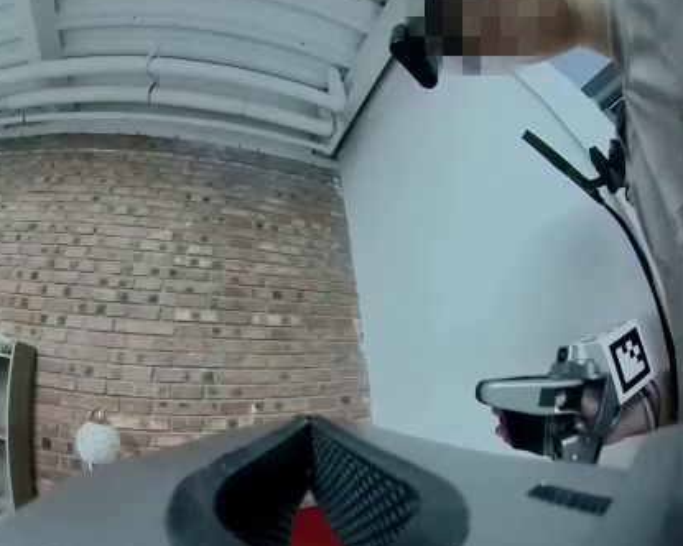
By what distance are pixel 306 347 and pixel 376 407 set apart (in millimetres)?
429

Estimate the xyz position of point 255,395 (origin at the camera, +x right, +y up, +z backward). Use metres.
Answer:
(-0.326, -0.480, -0.861)

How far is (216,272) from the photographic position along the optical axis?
994 millimetres

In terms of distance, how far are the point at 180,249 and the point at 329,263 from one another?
0.737 m

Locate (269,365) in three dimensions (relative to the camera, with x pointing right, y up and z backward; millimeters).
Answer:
(-290, -380, -938)

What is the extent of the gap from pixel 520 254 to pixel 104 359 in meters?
1.458

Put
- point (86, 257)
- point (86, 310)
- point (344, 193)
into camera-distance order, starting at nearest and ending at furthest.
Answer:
1. point (86, 310)
2. point (86, 257)
3. point (344, 193)

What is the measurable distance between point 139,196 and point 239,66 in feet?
3.081

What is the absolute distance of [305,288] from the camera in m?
1.172

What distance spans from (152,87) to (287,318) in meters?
1.358

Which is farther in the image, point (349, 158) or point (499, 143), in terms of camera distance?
point (349, 158)

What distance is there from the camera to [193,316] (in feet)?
2.859

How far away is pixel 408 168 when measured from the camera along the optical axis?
1.146 meters

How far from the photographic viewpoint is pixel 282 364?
96.6 centimetres

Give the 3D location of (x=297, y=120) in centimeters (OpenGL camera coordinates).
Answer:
(-22.2, 83.7, -124.1)

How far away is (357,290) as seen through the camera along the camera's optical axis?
1.319m

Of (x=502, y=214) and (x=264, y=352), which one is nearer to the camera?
(x=502, y=214)

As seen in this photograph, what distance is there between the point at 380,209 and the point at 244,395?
42.17 inches

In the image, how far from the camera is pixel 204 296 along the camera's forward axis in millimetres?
926

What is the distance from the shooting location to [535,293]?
2.085 feet

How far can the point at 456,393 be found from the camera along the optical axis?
77.3 cm

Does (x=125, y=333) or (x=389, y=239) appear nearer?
(x=125, y=333)

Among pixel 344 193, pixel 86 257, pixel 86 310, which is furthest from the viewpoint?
pixel 344 193
